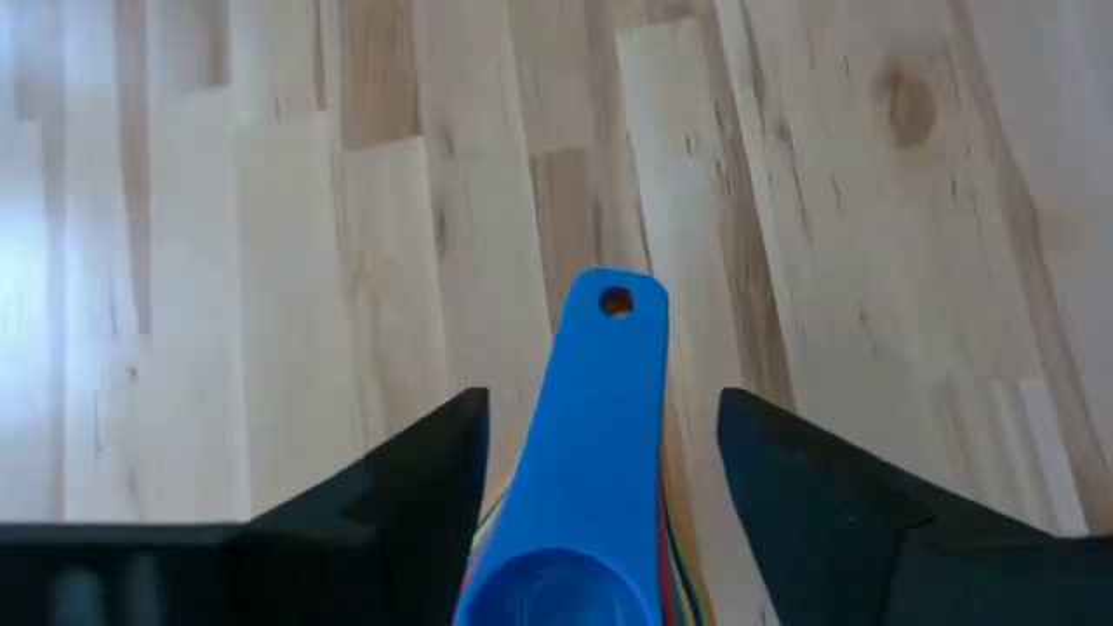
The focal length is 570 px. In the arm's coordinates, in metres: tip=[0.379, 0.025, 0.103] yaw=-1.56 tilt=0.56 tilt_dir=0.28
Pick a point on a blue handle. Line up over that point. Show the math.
Blue handle: pixel (599, 409)
Spot straight below the gripper: (625, 418)
Error right in the picture ≈ -0.007 m
Error up in the picture ≈ 0.003 m
Picture right, in the arm's axes = (cos(yaw), sin(yaw)) = (cos(-1.56), sin(-1.56)) = (0.011, -1.000)
Picture up, in the arm's axes = (-sin(yaw), cos(yaw)) = (1.000, 0.011)
Move = error right × picture right + error up × picture up = -0.007 × (0.011, -1.000) + 0.003 × (1.000, 0.011) = (0.003, 0.007) m
Goal = tip + move = (0.379, 0.025) + (0.003, 0.007) = (0.382, 0.032) m
Distance to move = √(0.003² + 0.007²) = 0.008 m
Lined up to begin with (within 0.02 m)? 0.008 < 0.02, so yes
